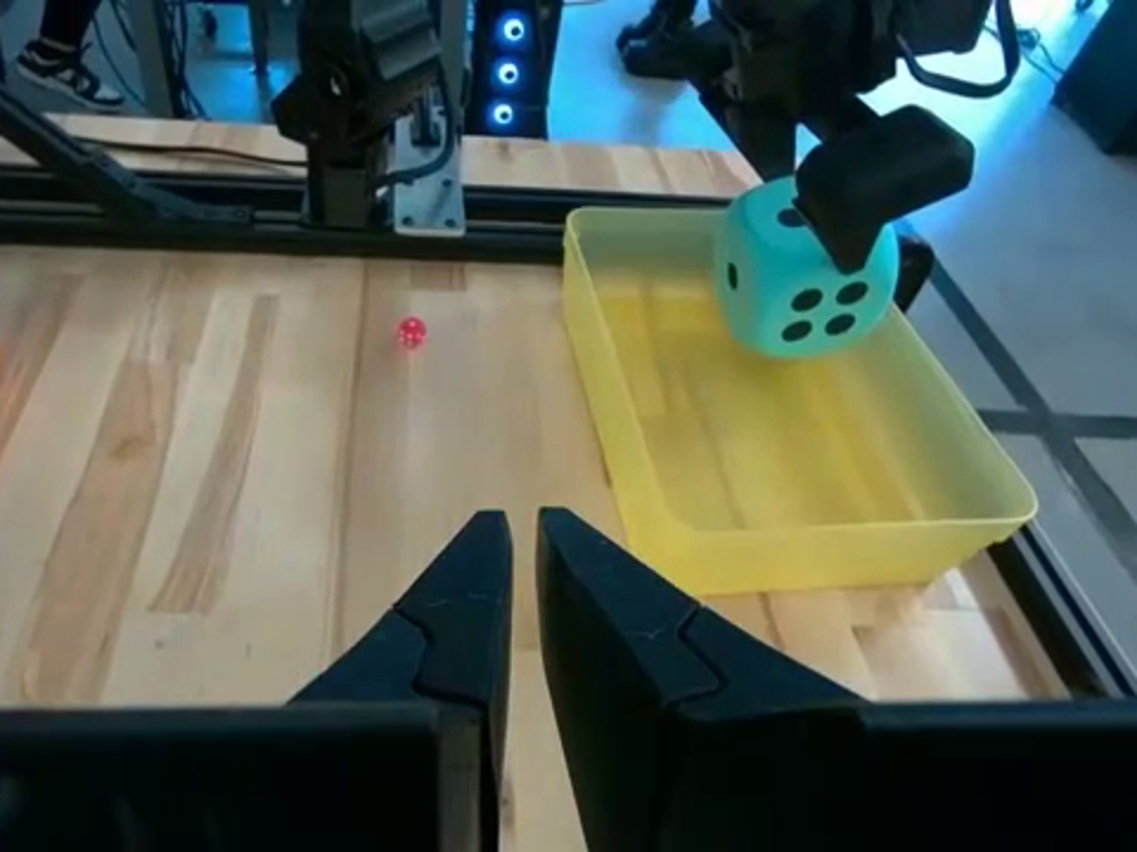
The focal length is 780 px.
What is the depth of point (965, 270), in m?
2.12
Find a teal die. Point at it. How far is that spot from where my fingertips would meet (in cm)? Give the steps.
Where the fingertips would meet: pixel (536, 552), depth ~ 10.9 cm
Teal die: pixel (799, 270), depth ~ 40.4 cm
Ahead = object depth - fingertip depth = 40.4 - 10.9 = 29.5 cm
Right of the fingertips ~ 16.7 cm
Down from the fingertips ~ -9.7 cm
Straight-line distance = sqrt(ahead**2 + right**2 + down**2) = sqrt(29.5**2 + 16.7**2 + (-9.7)**2) = 35.3 cm
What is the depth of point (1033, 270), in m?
2.14
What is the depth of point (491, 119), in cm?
227.4
